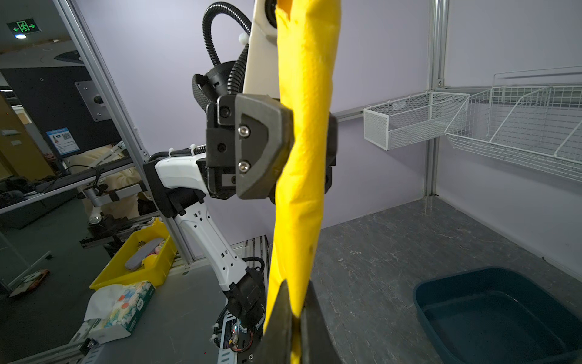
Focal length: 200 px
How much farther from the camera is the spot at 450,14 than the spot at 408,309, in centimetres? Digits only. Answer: 16.2
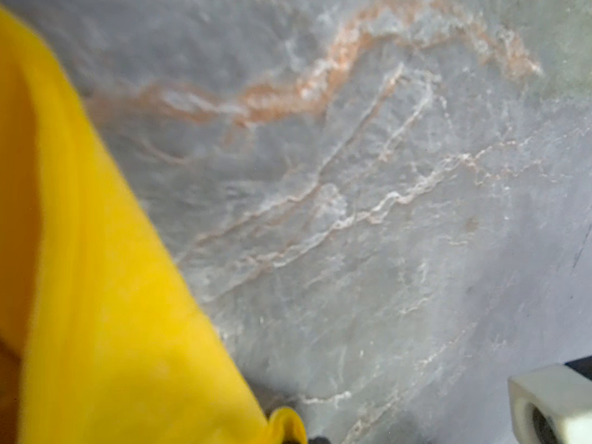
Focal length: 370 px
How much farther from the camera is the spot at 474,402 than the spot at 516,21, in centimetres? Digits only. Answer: 7.0
